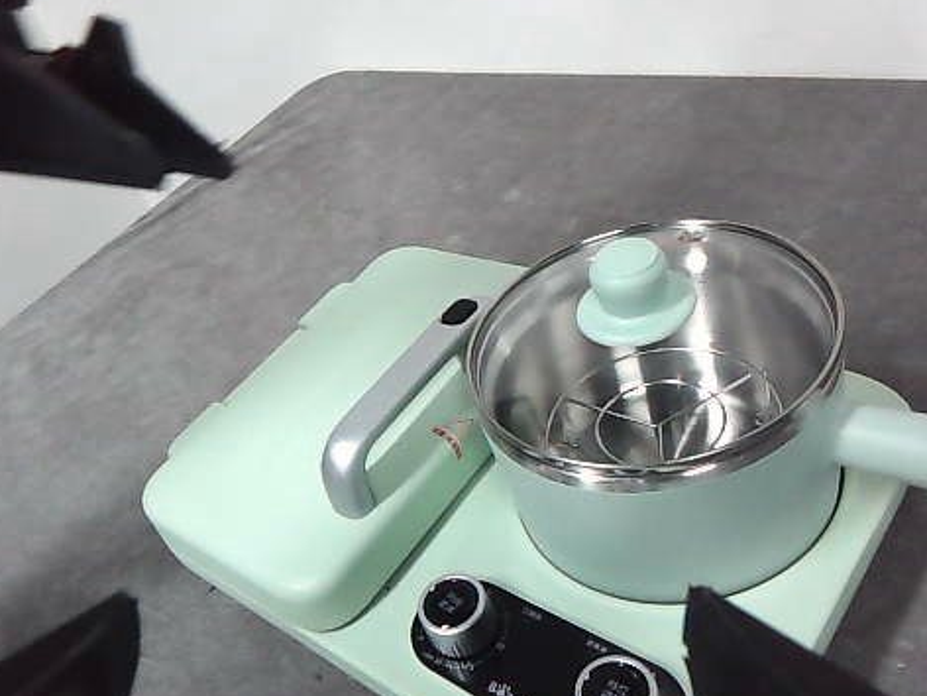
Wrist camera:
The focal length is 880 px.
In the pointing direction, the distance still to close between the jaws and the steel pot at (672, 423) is 246 mm.
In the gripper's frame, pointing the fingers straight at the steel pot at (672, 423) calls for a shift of 112 mm right and 72 mm down.
